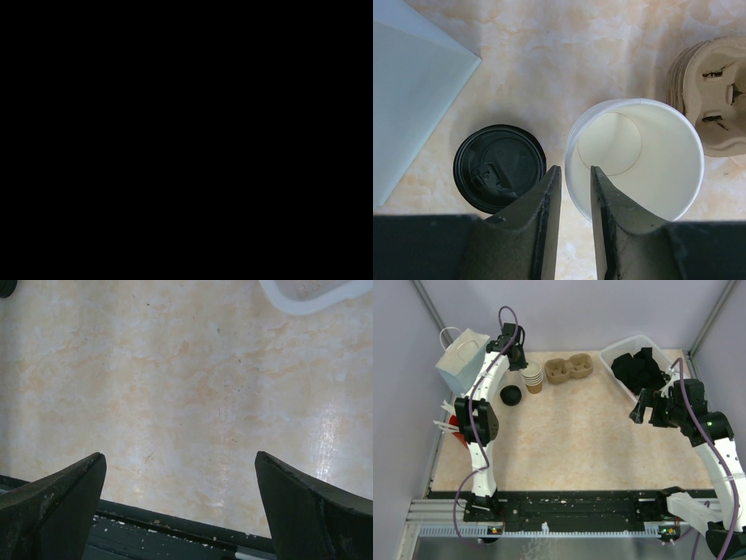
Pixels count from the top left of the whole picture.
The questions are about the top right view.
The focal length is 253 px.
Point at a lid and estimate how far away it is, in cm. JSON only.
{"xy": [499, 168], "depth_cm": 27.0}
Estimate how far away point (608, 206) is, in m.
0.087
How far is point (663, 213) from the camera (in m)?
0.167
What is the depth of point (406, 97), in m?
0.181
